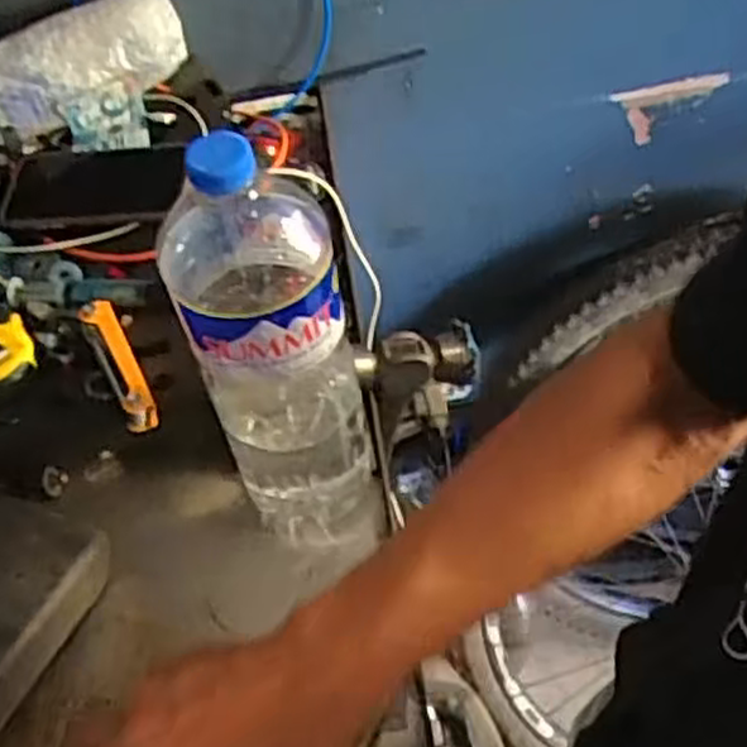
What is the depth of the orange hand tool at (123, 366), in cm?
65.2
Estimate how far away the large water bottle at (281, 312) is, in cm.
54.1
